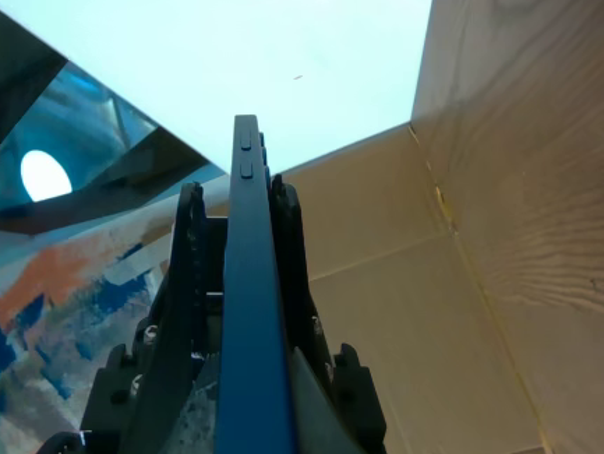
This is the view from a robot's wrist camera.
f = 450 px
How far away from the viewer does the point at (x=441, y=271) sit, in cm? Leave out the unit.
87.5
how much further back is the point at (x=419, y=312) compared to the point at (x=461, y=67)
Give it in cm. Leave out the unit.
35.6
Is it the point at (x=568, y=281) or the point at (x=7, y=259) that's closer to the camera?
point at (x=568, y=281)
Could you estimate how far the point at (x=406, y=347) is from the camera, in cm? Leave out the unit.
87.3
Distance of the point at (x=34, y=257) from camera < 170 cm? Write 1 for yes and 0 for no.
1
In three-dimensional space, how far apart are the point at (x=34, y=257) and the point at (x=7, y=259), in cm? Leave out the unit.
7.4
